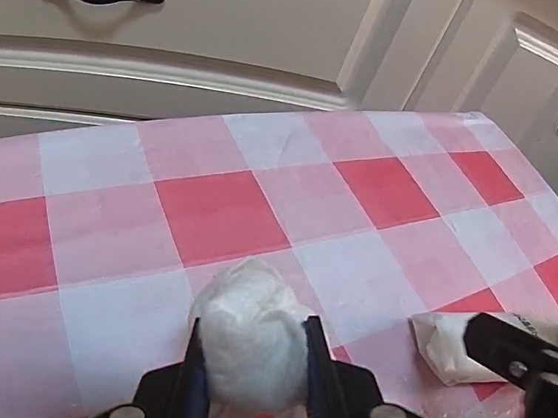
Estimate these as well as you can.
Splitting the photo down the middle, which half would be safe to throw away if the packet located at <436, 347> is needed, right or left? left
From the camera's viewpoint, should the crumpled white tissue ball be moved right or left to close the sideways gap to the packet located at <436, 347>? right
